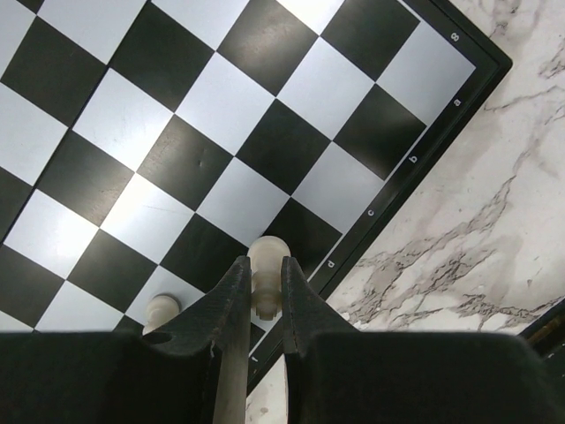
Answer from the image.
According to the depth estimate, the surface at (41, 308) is 18.3 centimeters from the camera.
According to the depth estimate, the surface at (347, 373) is 3.2 centimeters from the camera.
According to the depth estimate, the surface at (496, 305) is 21.7 centimeters from the camera.
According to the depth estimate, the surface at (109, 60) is 15.9 centimeters from the camera.
